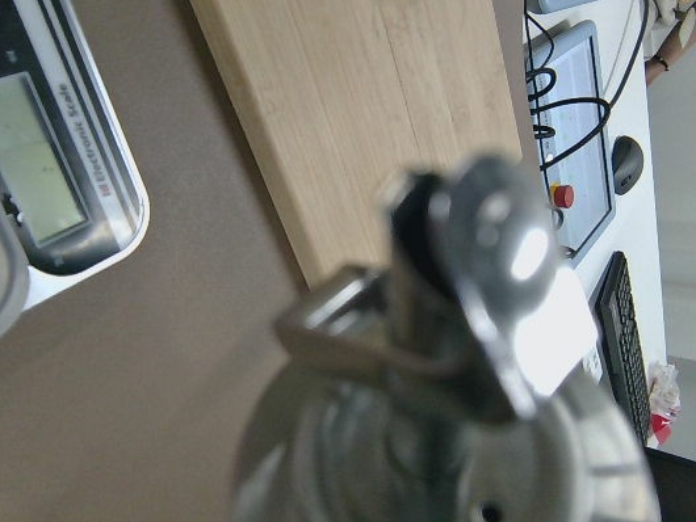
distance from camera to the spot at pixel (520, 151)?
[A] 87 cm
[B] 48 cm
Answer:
B
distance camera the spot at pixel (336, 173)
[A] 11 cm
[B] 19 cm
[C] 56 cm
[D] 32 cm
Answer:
D
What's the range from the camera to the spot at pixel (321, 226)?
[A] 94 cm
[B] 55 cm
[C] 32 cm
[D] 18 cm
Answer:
C
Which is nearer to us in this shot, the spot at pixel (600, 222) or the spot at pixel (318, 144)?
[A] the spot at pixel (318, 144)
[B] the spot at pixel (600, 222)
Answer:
A
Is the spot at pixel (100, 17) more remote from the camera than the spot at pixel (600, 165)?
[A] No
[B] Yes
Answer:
A
